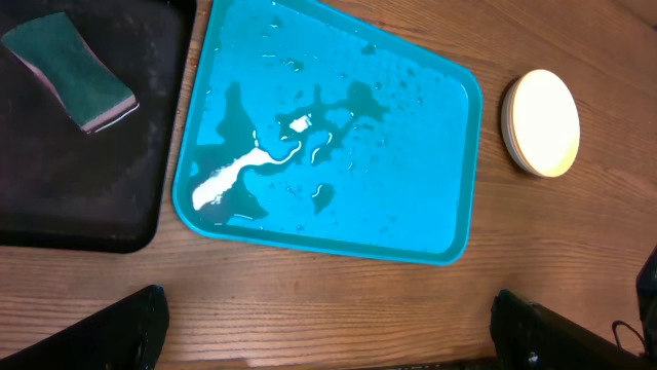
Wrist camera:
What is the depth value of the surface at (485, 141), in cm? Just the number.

54.5

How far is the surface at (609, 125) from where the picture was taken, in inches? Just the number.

27.7

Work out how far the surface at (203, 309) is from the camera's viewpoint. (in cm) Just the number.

36.1

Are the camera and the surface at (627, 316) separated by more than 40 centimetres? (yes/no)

yes

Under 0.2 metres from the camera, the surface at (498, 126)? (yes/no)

no

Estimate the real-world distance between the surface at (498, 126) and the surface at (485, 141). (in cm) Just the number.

4.3

